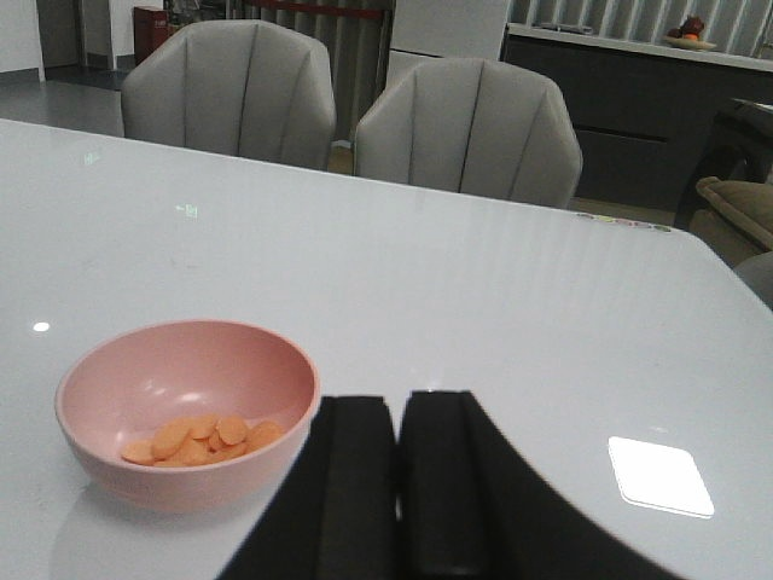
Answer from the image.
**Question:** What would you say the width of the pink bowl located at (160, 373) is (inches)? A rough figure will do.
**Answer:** About 5 inches.

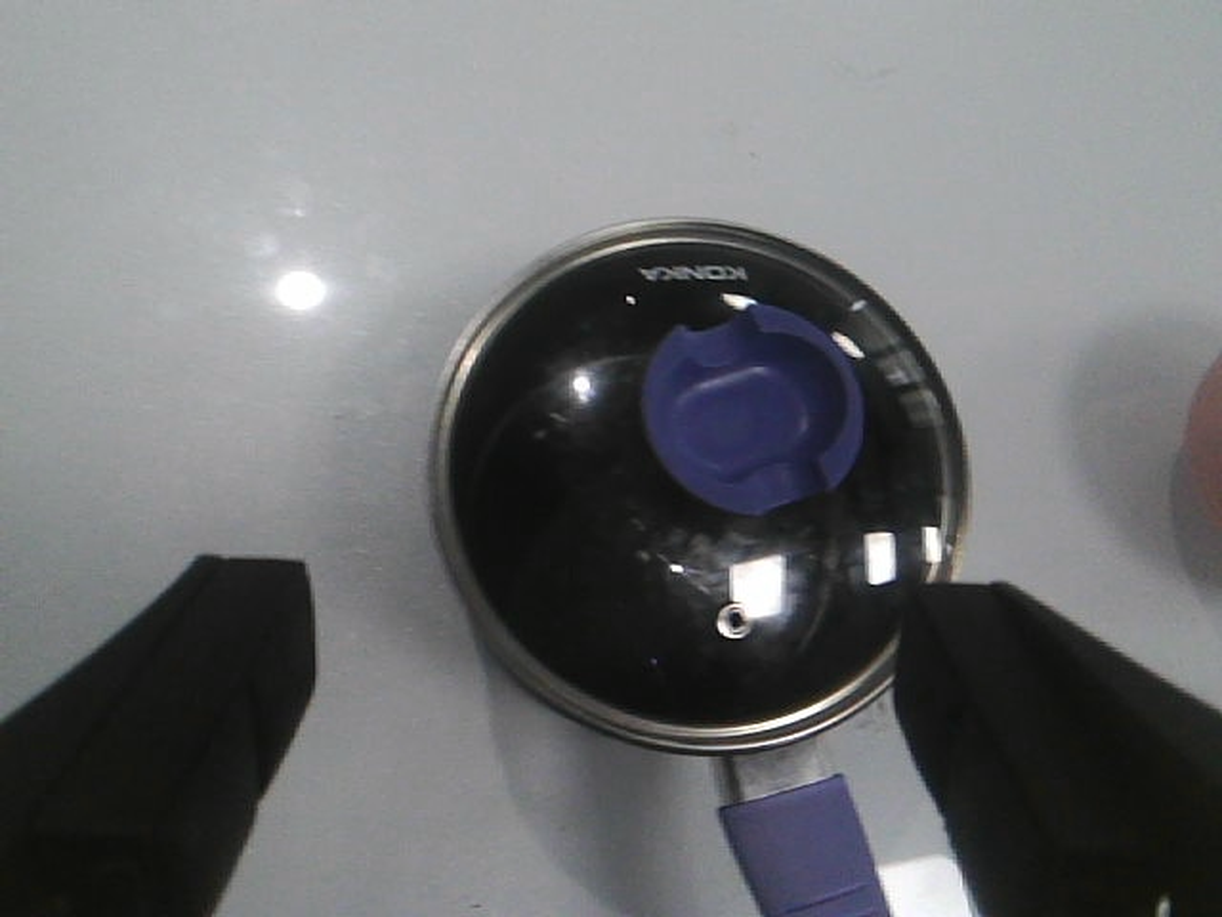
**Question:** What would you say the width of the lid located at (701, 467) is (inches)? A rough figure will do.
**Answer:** About 7 inches.

